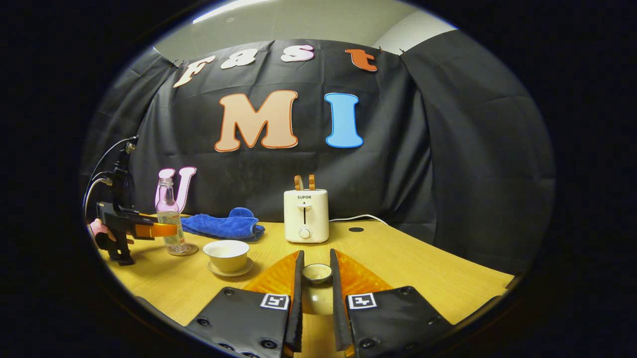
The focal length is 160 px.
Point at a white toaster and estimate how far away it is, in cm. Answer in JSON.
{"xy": [306, 217], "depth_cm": 41.9}
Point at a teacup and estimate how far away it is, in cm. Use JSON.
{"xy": [226, 251], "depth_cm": 23.5}
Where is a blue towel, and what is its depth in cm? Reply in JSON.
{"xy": [237, 227], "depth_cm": 42.4}
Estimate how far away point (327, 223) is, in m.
0.44
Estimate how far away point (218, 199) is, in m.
0.65
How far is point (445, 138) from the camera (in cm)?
50.7
